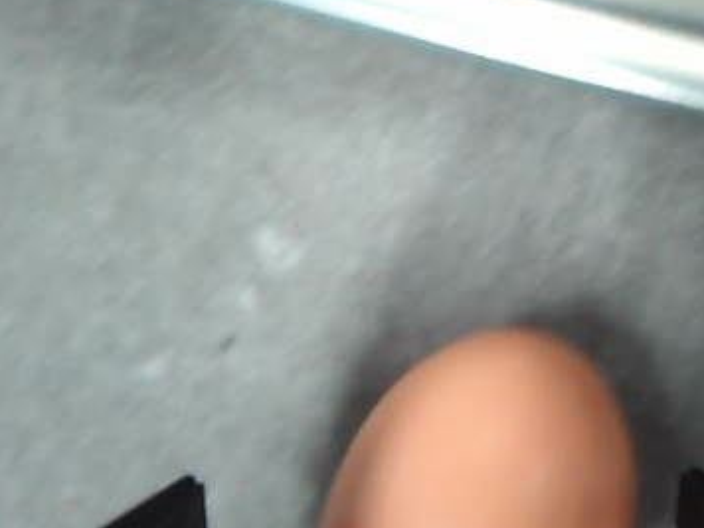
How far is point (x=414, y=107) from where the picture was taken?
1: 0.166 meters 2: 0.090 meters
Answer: 1
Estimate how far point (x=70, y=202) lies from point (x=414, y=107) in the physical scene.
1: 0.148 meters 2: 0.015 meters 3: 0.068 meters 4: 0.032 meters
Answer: 3
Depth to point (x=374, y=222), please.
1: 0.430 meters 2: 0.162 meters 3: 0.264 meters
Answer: 2
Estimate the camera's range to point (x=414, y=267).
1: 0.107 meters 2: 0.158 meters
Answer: 2
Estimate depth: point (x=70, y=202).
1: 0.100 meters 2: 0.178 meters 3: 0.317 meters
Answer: 2
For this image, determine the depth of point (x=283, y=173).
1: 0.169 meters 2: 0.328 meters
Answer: 1
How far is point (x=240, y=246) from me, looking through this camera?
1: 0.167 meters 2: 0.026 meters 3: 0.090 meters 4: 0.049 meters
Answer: 1
